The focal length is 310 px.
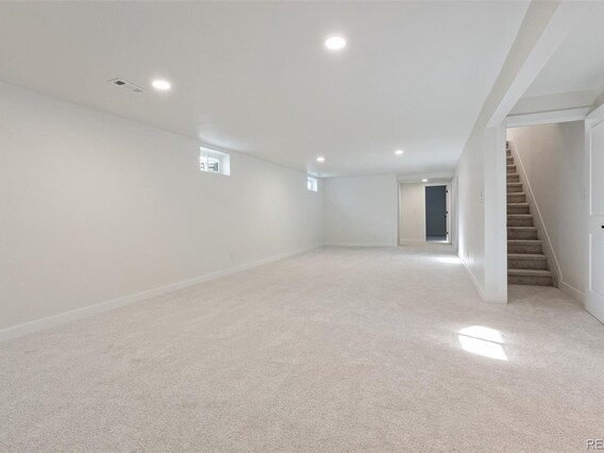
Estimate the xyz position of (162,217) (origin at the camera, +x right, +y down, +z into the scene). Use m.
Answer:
(-1.96, -0.13, 4.48)

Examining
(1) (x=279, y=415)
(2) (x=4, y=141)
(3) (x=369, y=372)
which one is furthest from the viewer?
(2) (x=4, y=141)

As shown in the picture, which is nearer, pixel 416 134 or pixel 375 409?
pixel 375 409

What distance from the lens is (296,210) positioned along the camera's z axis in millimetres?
8514

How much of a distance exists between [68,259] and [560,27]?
14.5ft

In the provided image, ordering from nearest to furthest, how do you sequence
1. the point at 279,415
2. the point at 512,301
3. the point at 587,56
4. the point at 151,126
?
the point at 279,415, the point at 587,56, the point at 512,301, the point at 151,126

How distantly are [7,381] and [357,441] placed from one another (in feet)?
7.49

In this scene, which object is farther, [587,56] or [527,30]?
[587,56]

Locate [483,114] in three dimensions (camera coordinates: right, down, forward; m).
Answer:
(2.16, -1.33, 3.61)

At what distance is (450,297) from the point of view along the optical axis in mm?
3819

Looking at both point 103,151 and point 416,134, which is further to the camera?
point 416,134

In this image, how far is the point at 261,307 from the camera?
11.8ft

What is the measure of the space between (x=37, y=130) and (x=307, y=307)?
324 centimetres

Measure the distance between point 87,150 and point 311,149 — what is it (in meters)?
3.52

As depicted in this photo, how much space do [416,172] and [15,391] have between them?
30.8ft

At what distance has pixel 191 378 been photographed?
2057mm

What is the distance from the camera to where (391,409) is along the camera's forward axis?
1646 millimetres

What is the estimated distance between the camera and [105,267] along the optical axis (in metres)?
3.72

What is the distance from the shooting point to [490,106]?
10.3 ft

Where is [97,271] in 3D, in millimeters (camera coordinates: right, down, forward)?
(-2306, 512, 3625)

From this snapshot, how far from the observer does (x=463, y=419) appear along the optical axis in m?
1.54

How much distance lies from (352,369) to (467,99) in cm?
303

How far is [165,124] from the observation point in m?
4.27
